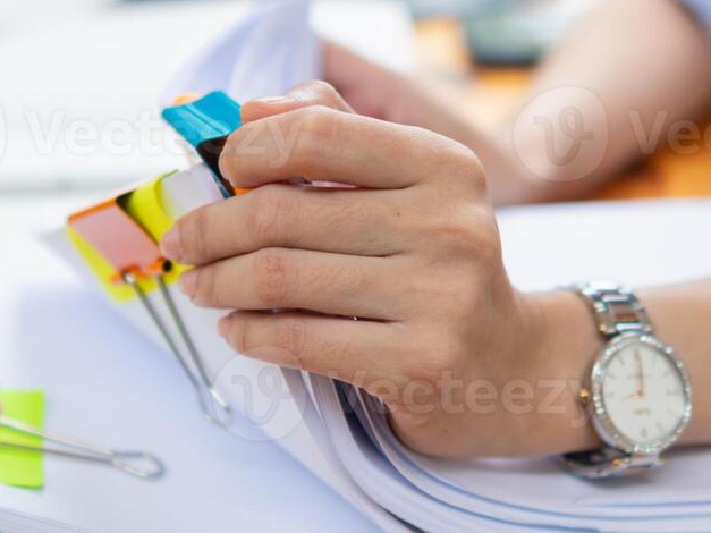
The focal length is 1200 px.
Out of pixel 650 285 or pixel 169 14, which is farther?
pixel 169 14

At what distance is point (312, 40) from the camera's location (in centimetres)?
60

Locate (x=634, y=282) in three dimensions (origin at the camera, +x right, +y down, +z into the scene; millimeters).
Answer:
(142, 8, 616)

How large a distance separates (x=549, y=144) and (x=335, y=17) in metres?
0.21

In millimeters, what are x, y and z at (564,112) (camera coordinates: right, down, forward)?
(140, -103, 804)

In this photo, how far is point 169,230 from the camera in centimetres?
47

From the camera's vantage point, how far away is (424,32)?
102 cm

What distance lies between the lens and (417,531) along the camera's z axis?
0.48 meters

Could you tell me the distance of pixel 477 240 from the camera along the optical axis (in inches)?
17.8

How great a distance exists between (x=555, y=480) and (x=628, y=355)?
0.20ft

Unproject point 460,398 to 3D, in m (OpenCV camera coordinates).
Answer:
(0.04, 0.05, 0.47)

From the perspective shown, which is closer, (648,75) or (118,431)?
(118,431)

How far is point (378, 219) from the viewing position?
449mm

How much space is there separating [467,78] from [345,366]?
1.75ft

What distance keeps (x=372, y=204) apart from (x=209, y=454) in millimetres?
133

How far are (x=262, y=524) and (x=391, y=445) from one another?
6cm

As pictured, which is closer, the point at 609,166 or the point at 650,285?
the point at 650,285

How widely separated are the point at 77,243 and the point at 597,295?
229mm

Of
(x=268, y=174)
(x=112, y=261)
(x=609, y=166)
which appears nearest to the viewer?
(x=268, y=174)

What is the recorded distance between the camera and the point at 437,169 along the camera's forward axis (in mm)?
453

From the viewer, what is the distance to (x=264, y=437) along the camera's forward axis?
20.3 inches

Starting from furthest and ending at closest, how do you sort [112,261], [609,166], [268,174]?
[609,166]
[112,261]
[268,174]

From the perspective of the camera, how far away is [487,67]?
3.16 ft
